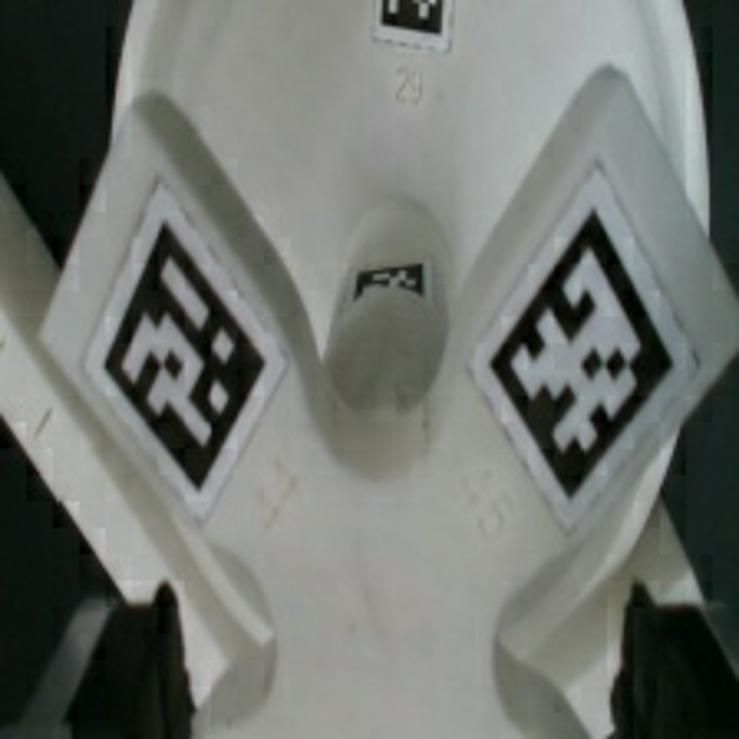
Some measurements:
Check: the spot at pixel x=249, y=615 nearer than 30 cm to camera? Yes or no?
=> yes
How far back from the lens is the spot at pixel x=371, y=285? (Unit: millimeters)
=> The camera is 148 mm from the spot at pixel x=371, y=285.
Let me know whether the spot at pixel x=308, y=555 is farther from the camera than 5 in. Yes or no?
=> no
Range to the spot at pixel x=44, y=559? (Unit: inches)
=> It's roughly 9.4 in from the lens.
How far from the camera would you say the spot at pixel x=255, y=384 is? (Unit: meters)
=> Maybe 0.087 m.
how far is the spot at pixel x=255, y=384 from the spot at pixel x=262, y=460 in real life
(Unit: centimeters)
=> My estimate is 0.8 cm.
